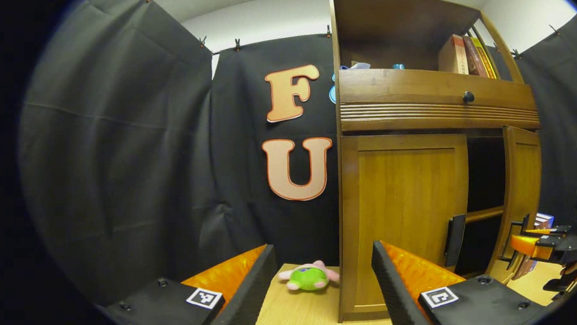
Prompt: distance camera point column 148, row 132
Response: Approximately 73.6 centimeters

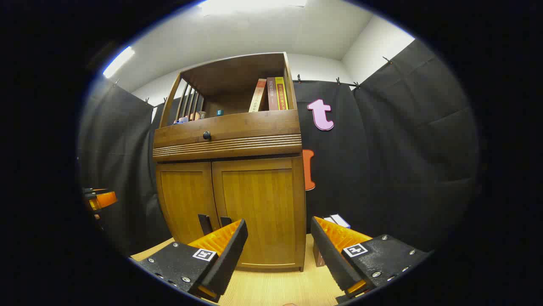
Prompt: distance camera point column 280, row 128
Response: Approximately 42.3 centimeters

